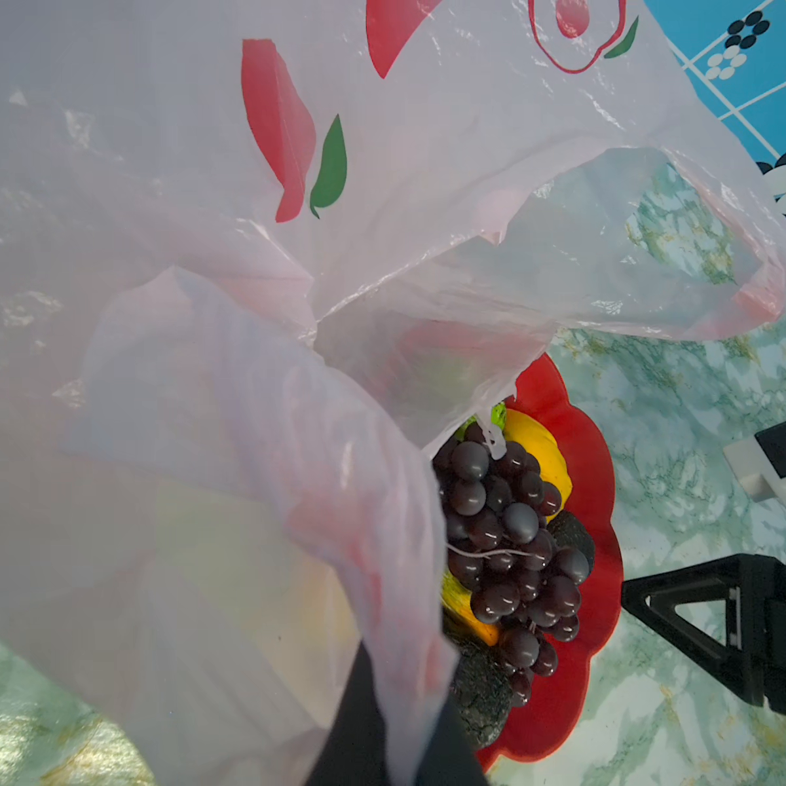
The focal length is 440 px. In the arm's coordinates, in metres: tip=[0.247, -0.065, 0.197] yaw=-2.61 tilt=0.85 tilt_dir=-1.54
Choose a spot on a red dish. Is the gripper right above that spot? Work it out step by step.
Red dish: at (538, 727)
Where the gripper would land: (230, 539)
Offset right in the image ≈ 0.184 m
Offset up in the image ≈ -0.109 m
Image right, in the arm's axes = (cos(yaw), sin(yaw)) = (cos(-2.61), sin(-2.61)) = (-0.862, -0.507)
Image up, in the arm's axes = (-sin(yaw), cos(yaw)) = (0.507, -0.862)
Move = offset right * image right + offset up * image up = 0.184 * (-0.862, -0.507) + (-0.109) * (0.507, -0.862) = (-0.214, 0.001) m
Goal = tip + move = (0.247, -0.065) + (-0.214, 0.001) = (0.033, -0.064) m
Length of the move = sqrt((-0.214)^2 + 0.001^2) = 0.214 m
Lined up (within 0.02 m)? 0.214 >= 0.02, so no
